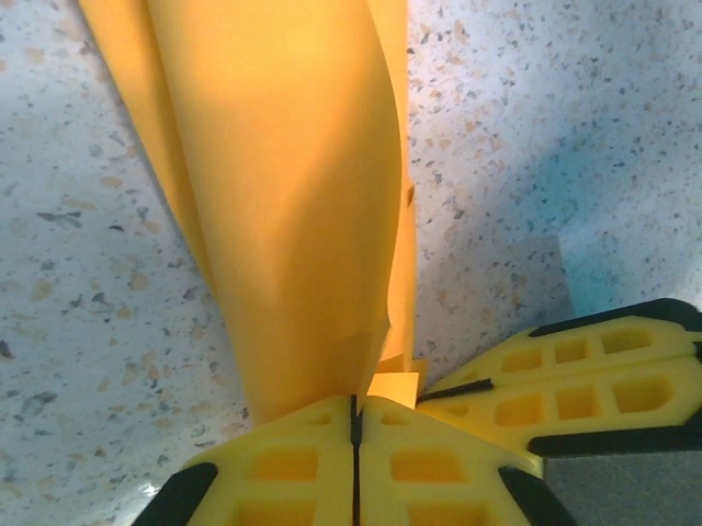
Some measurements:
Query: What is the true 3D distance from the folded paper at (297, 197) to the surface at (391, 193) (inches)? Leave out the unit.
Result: 0.9
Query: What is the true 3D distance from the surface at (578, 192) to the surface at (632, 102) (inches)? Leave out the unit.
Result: 1.4
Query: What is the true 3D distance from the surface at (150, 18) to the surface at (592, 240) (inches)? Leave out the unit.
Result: 5.3
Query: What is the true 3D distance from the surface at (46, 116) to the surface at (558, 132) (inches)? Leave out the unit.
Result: 5.0
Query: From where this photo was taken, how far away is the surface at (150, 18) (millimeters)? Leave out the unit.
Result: 75
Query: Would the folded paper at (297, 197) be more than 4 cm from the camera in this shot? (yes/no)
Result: Yes.
